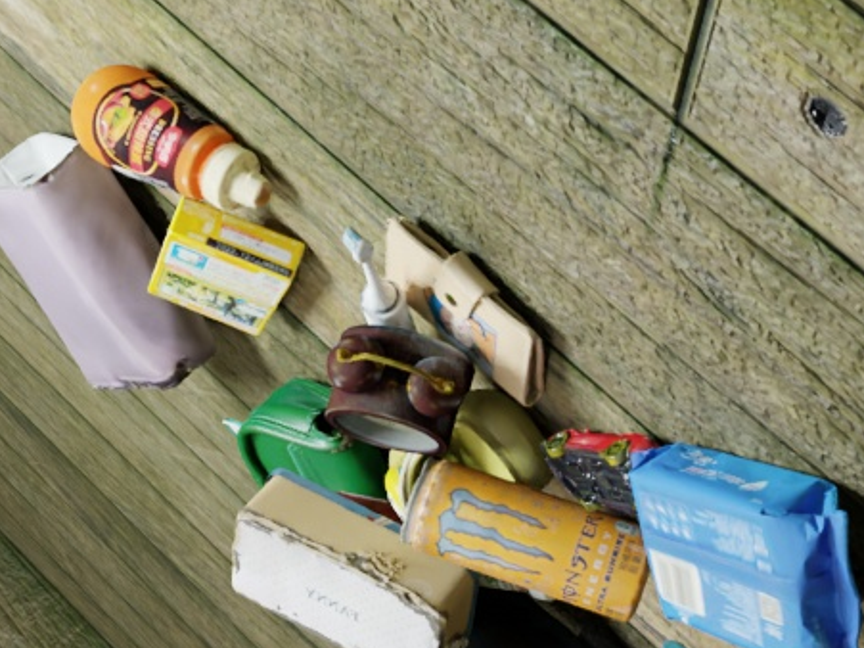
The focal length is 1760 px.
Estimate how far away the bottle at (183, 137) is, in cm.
112.8
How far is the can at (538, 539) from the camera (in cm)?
104.2
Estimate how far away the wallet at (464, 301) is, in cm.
100.5
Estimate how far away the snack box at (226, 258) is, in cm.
120.5
